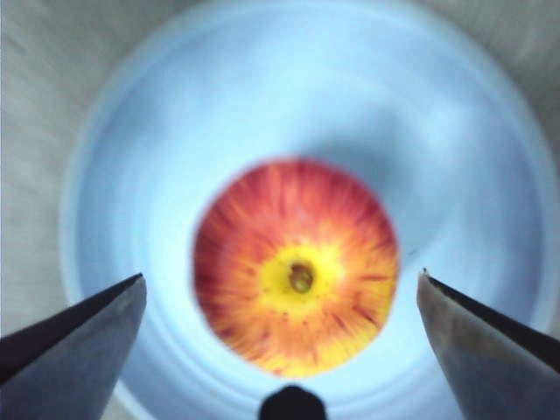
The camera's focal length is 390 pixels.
**In terms of depth, which comes first from the camera: the plate at pixel (158, 115) or the apple at pixel (297, 267)?**
The apple

**distance the plate at pixel (158, 115) and the apple at pixel (297, 267)
I need it in millimeters.**
116 mm

**How far would I have to move to get from the point at (251, 153) to the point at (473, 44) in a straight line in millimeters?**
109 mm

**i need the depth for the point at (10, 134)
I need it in millimeters.**
201 mm

**How far is the point at (161, 184) located from the point at (122, 191) in millimeters?**
20 mm

